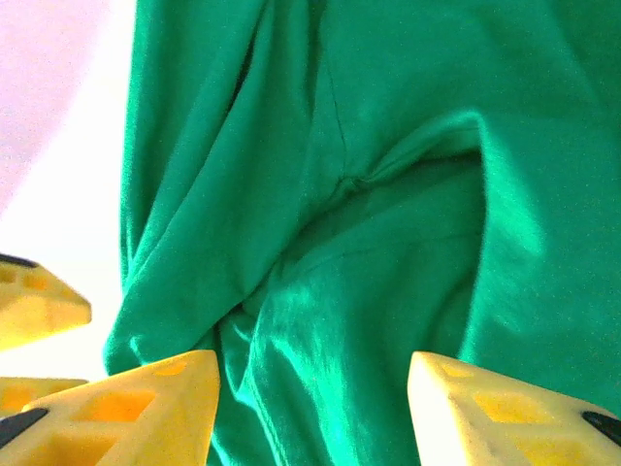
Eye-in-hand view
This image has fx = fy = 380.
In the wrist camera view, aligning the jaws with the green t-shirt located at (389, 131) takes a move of 2.9 cm right and 4.2 cm up.
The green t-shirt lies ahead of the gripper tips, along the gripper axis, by 7.8 cm.
